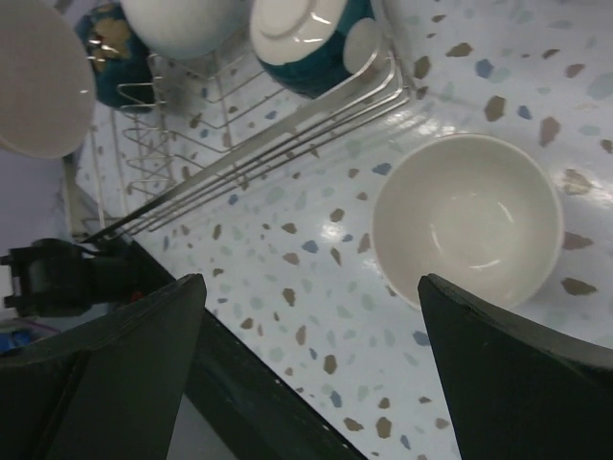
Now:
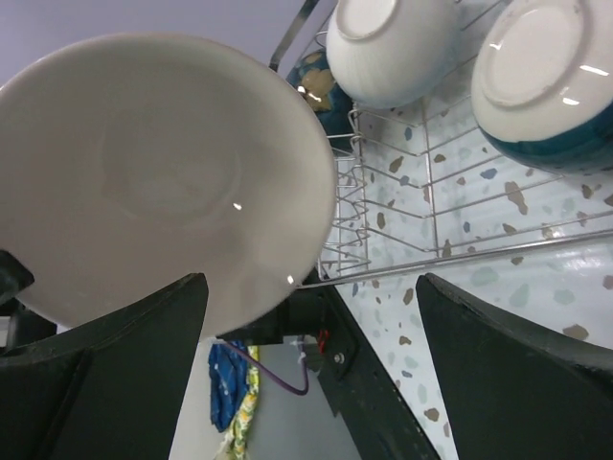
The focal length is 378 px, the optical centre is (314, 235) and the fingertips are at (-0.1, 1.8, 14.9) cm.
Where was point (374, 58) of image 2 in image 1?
[170, 10]
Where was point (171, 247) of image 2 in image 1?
out of view
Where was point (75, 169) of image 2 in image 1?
out of view
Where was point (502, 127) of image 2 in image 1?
[273, 54]
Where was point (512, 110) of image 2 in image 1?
[279, 40]
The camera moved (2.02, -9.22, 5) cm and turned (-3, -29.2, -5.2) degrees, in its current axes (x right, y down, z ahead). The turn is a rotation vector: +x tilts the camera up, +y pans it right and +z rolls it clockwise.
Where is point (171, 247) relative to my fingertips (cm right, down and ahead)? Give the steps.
In image 1: out of view, so can't triangulate
Depth ≈ 15.9 cm
Right of the camera = (x − centre x) × depth ÷ focal length = (171 − 314) × 15.9 ÷ 378 = -6.0 cm
Down from the camera = (y − centre y) × depth ÷ focal length = (247 − 235) × 15.9 ÷ 378 = 0.5 cm
From the fingertips = (right, down, depth) − fingertips = (-6.0, 0.5, 15.9) − (-0.1, 1.8, 14.9) = (-5.9, -1.3, 1.0) cm
Is that point where the fingertips would close? no
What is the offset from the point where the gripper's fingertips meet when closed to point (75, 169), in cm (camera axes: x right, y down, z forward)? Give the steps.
In image 1: out of view, so can't triangulate
Depth ≈ 13.7 cm
Right of the camera ≈ -8.8 cm
Down from the camera ≈ -2.5 cm
From the fingertips = (right, down, depth) − fingertips = (-8.8, -2.5, 13.7) − (-0.1, 1.8, 14.9) = (-8.7, -4.3, -1.2) cm
Is that point where the fingertips would close? no
